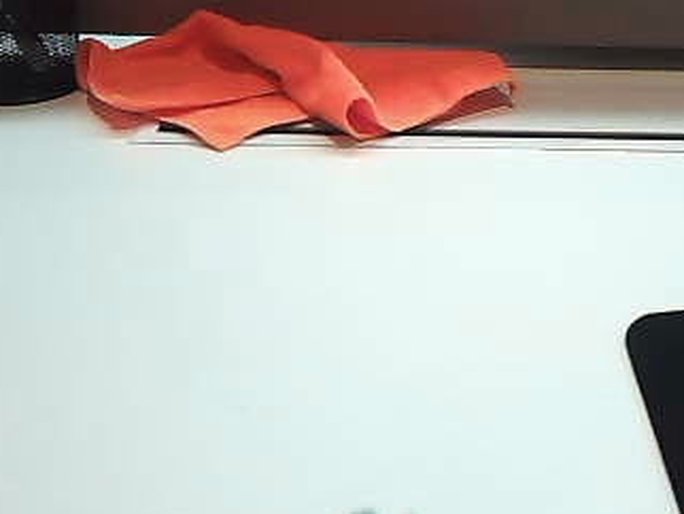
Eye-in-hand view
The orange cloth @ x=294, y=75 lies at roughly 63.7 cm from the camera.
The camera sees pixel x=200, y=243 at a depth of 50.0 cm.
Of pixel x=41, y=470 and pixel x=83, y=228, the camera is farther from pixel x=83, y=228.
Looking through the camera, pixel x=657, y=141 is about 59.6 cm away.
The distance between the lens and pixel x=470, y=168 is 56.7 cm.
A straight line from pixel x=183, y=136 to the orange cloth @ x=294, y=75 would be 8.2 cm long.
